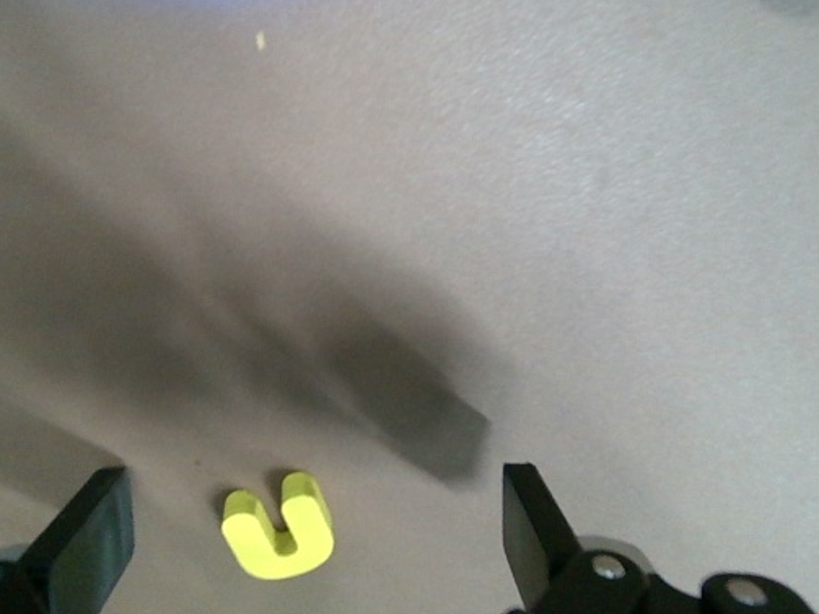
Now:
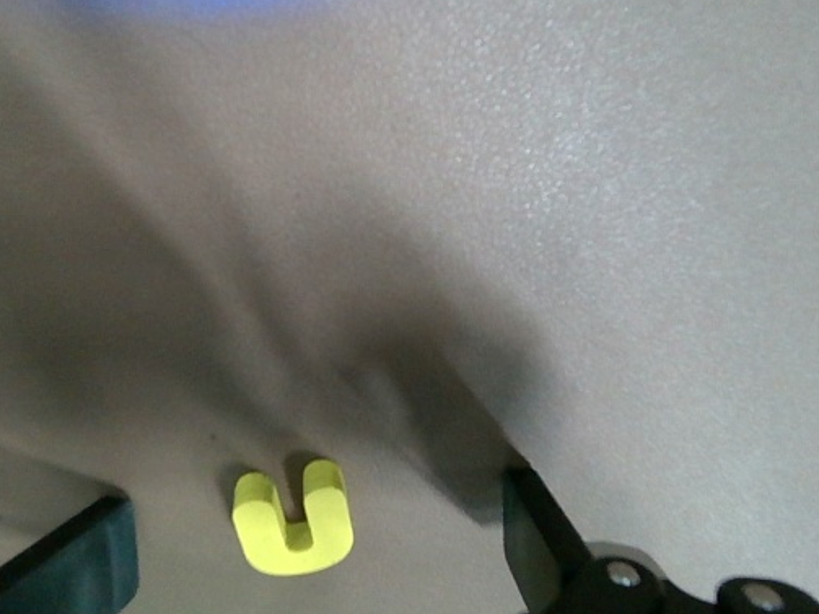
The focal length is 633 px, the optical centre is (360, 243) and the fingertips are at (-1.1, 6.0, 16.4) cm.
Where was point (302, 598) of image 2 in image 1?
[291, 598]
